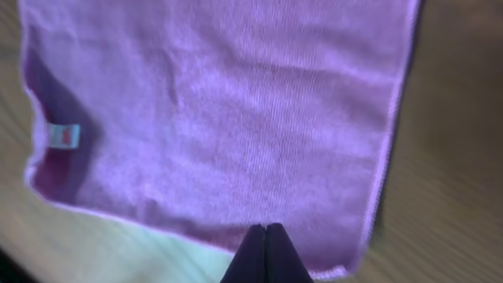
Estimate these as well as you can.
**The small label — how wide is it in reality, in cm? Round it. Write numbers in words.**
Two centimetres

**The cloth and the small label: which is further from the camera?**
The small label

